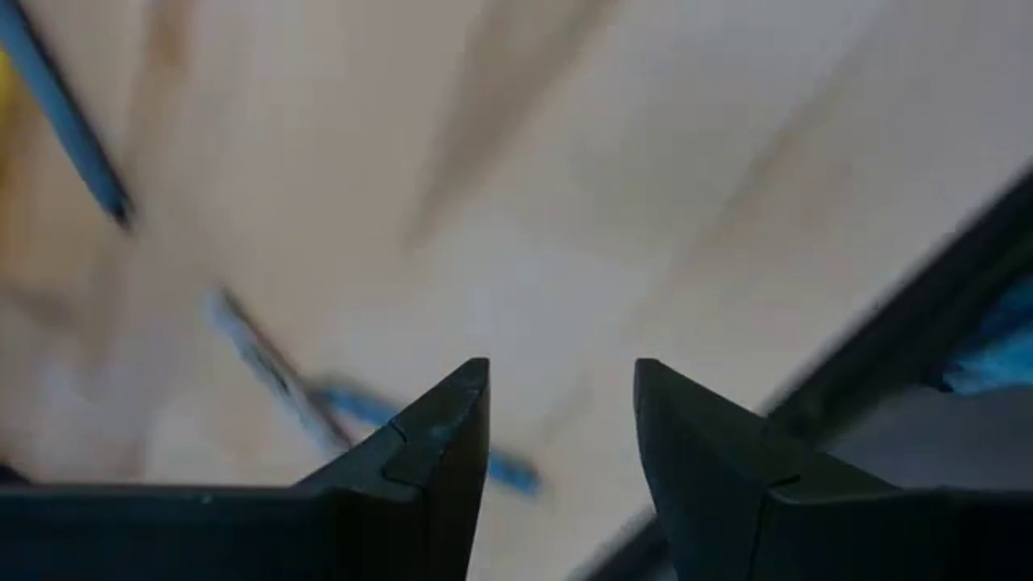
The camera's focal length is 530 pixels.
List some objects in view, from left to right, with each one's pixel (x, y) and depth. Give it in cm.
1. blue stick: [70, 112], 17.8 cm
2. silver metal tool: [228, 315], 19.6 cm
3. blue stick: [509, 470], 19.0 cm

